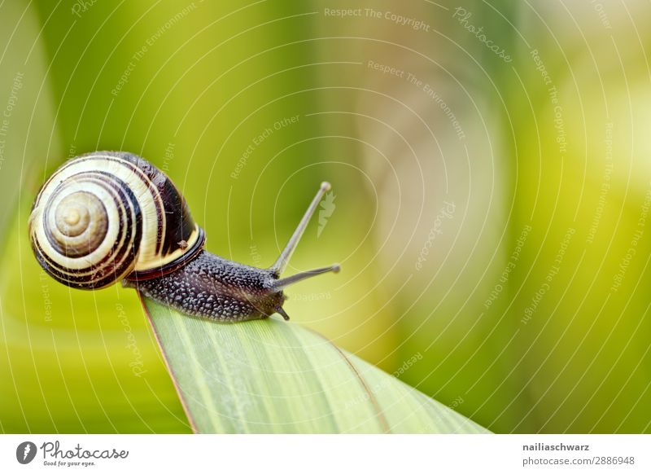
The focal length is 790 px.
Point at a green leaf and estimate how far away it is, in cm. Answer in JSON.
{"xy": [285, 381], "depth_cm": 9.6}
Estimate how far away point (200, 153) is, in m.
0.105
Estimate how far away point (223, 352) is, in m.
0.098
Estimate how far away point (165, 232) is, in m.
0.100
